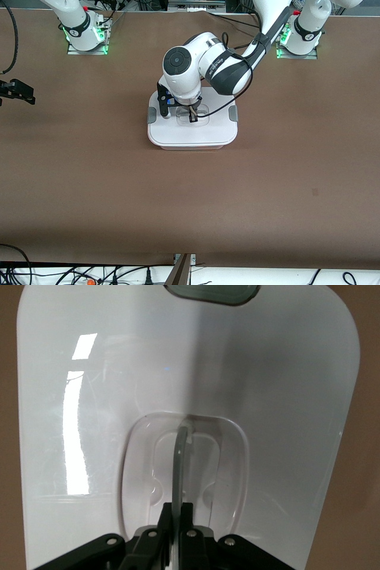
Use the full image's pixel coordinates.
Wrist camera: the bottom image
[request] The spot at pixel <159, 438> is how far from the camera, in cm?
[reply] About 19.5 centimetres
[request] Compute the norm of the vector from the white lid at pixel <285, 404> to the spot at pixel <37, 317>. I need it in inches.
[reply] About 8.0 inches
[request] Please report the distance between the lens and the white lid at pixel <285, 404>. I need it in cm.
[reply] About 19.5 centimetres
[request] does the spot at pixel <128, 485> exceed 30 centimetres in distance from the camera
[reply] No
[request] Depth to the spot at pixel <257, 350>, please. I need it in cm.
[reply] About 18.2 centimetres
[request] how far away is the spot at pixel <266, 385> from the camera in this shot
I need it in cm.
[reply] About 19.0 centimetres
